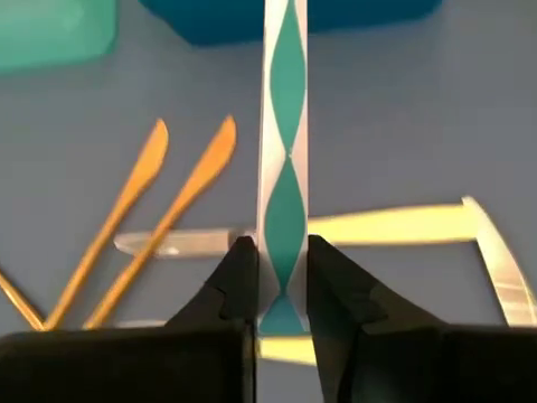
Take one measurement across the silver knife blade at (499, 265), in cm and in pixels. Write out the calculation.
Actual size ≈ 1.5 cm
Edges: (488, 271), (514, 258)
Size in pixels = √((514 − 488)² + (271 − 258)²) = 29 px
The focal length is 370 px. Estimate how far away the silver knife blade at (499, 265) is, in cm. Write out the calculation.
Depth = focal length × actual size ÷ size in pixels = 370 × 1.5 ÷ 29 = 19.1 cm
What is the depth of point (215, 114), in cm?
24.5
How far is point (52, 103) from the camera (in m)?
0.273
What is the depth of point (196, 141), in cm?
24.6
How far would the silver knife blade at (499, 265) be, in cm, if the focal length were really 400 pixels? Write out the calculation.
Depth = focal length × actual size ÷ size in pixels = 400 × 1.5 ÷ 29 = 20.7 cm
